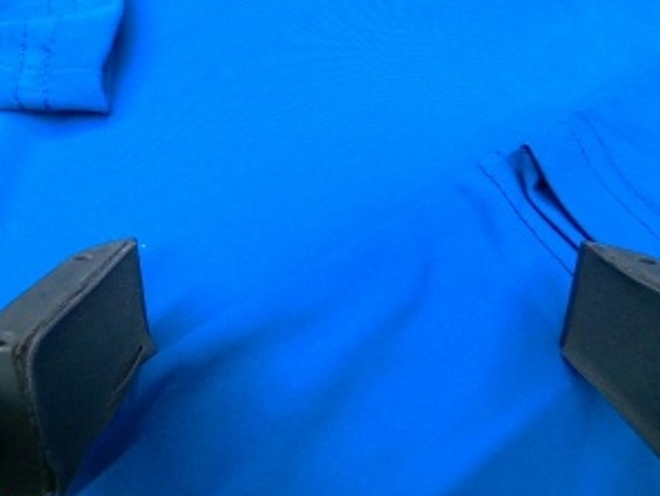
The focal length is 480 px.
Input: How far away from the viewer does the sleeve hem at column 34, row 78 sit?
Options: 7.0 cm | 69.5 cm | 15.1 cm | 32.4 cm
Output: 15.1 cm
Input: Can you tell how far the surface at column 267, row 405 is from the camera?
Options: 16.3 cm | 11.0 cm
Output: 11.0 cm
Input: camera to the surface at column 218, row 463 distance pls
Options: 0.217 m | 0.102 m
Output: 0.102 m
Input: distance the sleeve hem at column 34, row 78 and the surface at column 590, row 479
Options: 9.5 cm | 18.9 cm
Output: 18.9 cm
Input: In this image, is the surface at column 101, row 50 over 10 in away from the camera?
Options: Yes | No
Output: No
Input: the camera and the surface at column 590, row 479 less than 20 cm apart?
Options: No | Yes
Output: Yes
